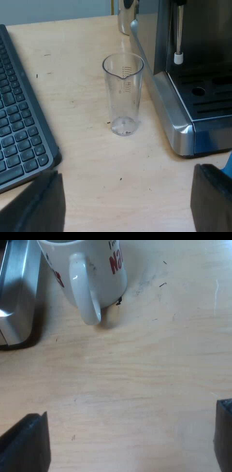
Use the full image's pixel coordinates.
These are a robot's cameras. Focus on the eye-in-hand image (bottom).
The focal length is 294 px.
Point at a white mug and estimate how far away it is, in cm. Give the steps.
Location: (88, 274)
Opposite edges: (60, 285), (121, 252)
Size in pixels = sqrt((121 - 60)^2 + (285 - 252)^2) = 69 px
Physical size ≈ 7.7 cm
Depth = focal length * physical size / size in pixels = 294 * 7.7 / 69 = 32.8 cm
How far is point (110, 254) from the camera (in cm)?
30.2
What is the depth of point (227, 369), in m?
0.290
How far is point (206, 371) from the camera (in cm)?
29.2
